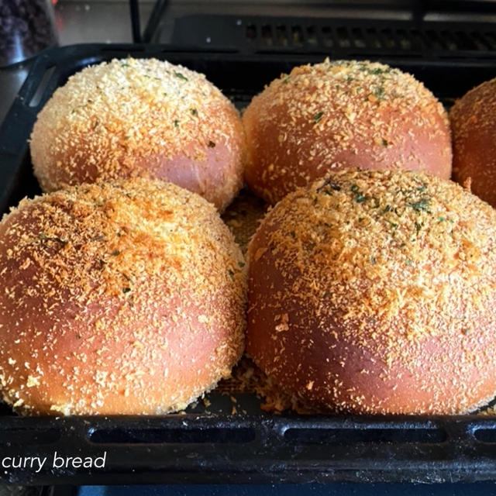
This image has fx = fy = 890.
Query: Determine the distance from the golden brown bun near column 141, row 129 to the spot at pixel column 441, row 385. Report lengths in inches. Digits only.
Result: 7.4
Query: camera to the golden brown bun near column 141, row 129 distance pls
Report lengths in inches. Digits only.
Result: 17.0
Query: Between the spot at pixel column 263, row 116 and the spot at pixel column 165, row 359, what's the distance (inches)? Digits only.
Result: 6.3
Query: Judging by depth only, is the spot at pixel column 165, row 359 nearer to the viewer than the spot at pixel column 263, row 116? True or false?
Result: true
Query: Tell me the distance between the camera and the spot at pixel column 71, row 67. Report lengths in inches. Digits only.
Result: 20.6
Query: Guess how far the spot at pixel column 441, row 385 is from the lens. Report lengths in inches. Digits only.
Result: 13.8
